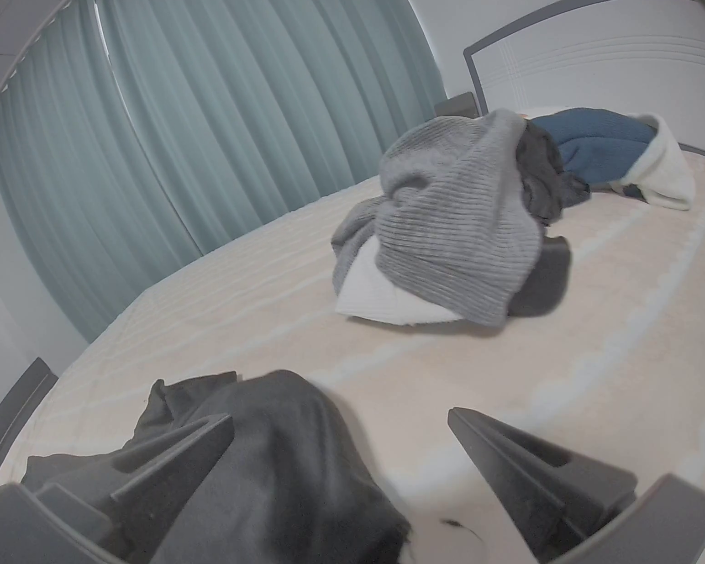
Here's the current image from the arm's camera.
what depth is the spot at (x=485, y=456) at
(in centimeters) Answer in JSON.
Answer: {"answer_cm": 6.1}
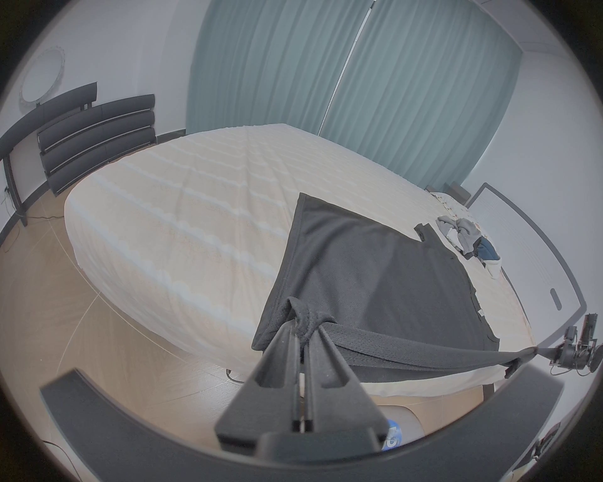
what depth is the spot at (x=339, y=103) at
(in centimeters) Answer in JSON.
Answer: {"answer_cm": 120.6}
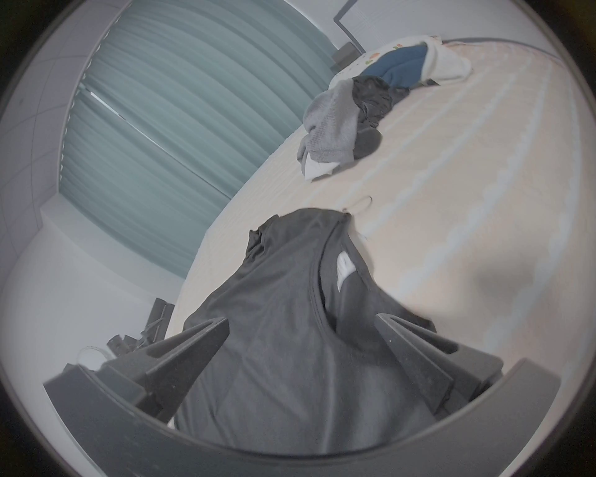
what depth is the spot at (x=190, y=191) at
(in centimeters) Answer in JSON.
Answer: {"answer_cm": 143.6}
